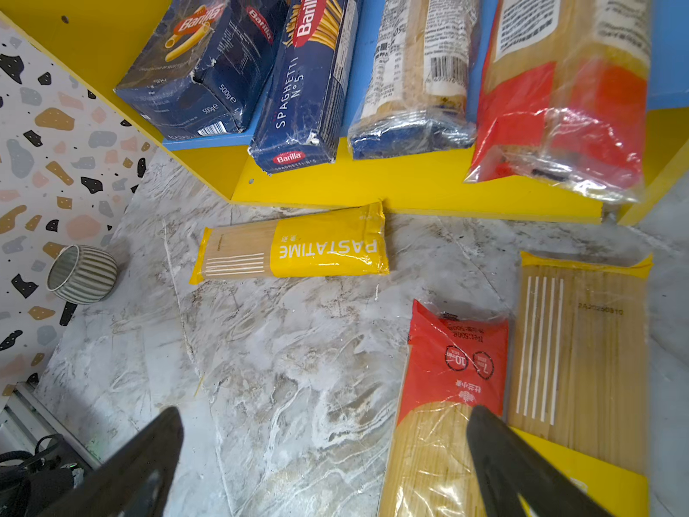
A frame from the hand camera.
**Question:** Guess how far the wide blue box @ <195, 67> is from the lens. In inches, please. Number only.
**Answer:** 9.5

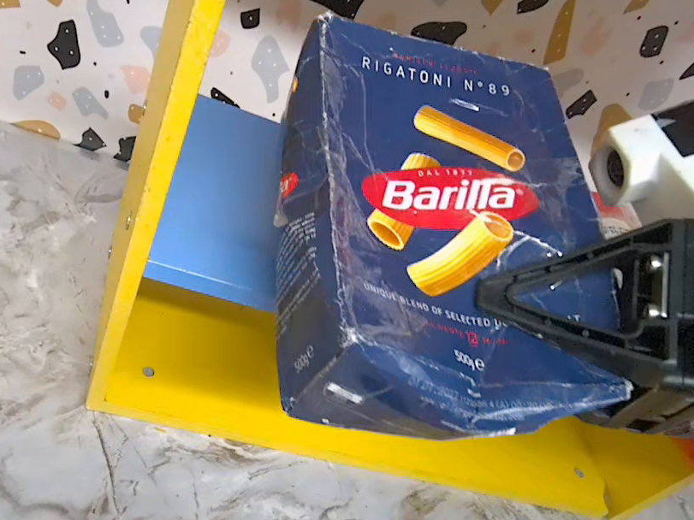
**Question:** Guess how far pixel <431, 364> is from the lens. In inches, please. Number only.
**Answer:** 10.4

